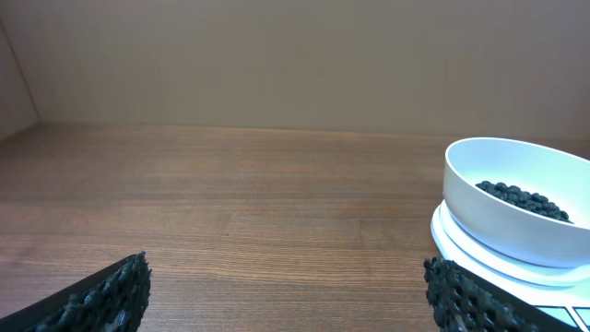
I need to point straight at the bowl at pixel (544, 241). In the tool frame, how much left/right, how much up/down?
right 20.1 cm, down 8.7 cm
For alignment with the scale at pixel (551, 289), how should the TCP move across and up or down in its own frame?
right 23.1 cm, down 14.5 cm
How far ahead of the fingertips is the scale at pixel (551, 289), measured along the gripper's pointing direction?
12.1 cm
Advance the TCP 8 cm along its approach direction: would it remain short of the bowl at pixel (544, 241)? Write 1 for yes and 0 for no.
1
